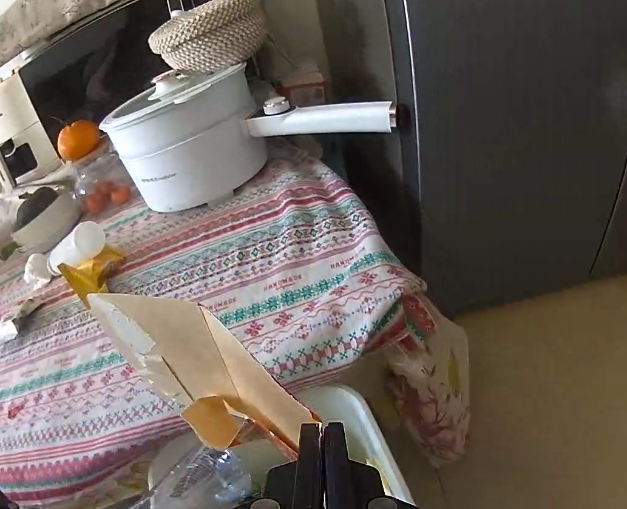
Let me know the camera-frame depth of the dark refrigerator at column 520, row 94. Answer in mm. 404 mm
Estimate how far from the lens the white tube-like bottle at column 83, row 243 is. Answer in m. 0.436 m
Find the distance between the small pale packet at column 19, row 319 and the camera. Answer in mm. 428 mm
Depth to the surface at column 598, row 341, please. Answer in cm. 57.2 cm
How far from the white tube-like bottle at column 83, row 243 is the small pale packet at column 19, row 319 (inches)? 6.5 in
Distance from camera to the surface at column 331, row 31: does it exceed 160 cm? no
